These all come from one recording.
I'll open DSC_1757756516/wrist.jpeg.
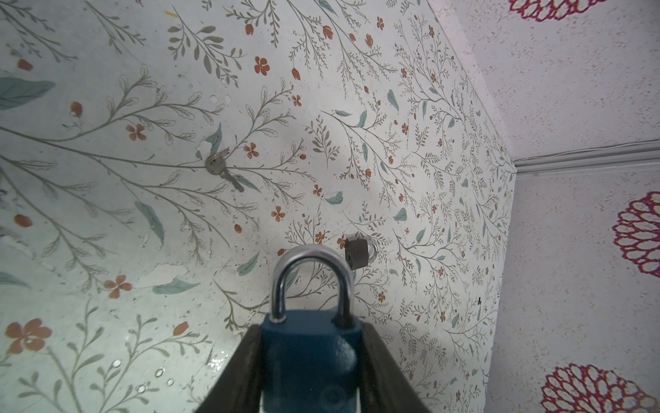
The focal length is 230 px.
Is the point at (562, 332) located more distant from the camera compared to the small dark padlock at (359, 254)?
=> Yes
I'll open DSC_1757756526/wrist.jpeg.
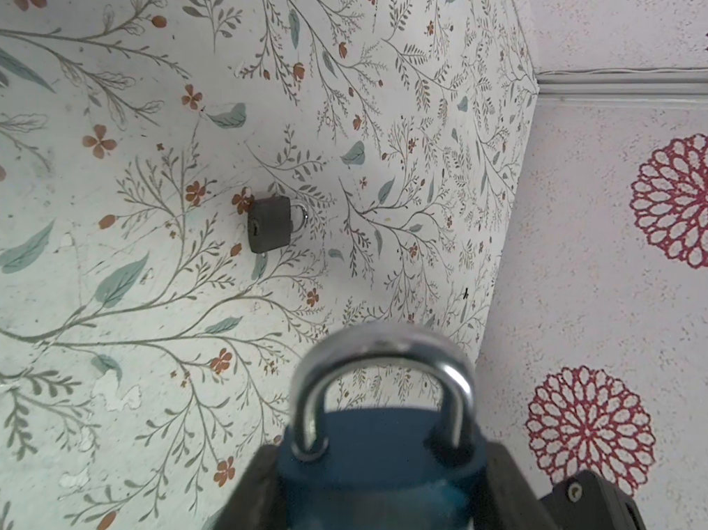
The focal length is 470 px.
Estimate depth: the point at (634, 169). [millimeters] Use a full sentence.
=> From the viewpoint of this photo, the point at (634, 169) is 728 mm away.
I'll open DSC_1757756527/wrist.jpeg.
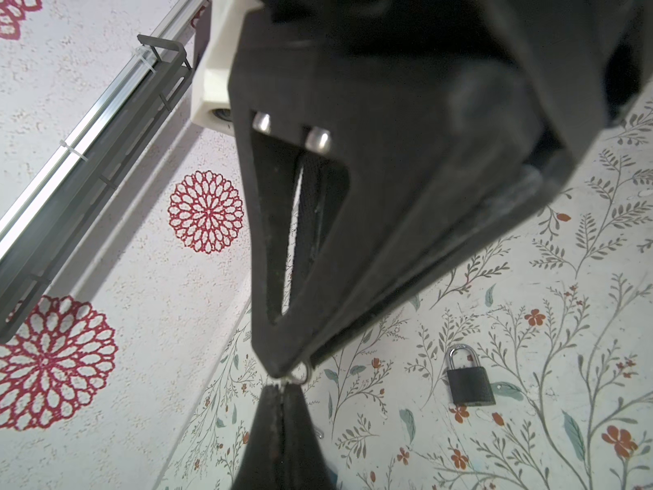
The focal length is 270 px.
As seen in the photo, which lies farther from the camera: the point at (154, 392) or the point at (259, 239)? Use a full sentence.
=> Of the point at (154, 392) and the point at (259, 239), the more remote from the camera is the point at (154, 392).
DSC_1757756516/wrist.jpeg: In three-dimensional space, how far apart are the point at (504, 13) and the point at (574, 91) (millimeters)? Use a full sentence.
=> As the crow flies, the point at (504, 13) to the point at (574, 91) is 233 mm.
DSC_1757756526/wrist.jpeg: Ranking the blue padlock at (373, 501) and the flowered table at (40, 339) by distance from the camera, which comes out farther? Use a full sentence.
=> Measured from the camera, the farther of the blue padlock at (373, 501) and the flowered table at (40, 339) is the flowered table.
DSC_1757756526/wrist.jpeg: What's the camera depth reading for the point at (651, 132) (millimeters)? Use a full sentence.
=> The point at (651, 132) appears at a camera distance of 726 mm.
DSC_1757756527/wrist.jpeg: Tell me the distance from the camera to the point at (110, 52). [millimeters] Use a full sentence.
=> The estimated depth of the point at (110, 52) from the camera is 423 mm.
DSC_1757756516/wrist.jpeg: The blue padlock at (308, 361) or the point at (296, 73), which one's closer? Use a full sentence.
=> Weighing the point at (296, 73) against the blue padlock at (308, 361) for camera distance, the nearer is the blue padlock at (308, 361).
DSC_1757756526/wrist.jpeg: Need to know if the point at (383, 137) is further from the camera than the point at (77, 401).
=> Yes
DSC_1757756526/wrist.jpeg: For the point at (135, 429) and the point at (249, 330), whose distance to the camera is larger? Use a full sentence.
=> Of the point at (135, 429) and the point at (249, 330), the more remote from the camera is the point at (249, 330).
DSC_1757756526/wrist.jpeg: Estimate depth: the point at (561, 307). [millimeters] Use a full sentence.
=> From the lens, the point at (561, 307) is about 745 mm away.
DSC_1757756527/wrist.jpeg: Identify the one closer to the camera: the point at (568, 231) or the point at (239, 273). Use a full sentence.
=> In the comparison between the point at (568, 231) and the point at (239, 273), the closer to the camera is the point at (568, 231).
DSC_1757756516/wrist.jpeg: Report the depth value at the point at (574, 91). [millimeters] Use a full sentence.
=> The estimated depth of the point at (574, 91) from the camera is 486 mm.
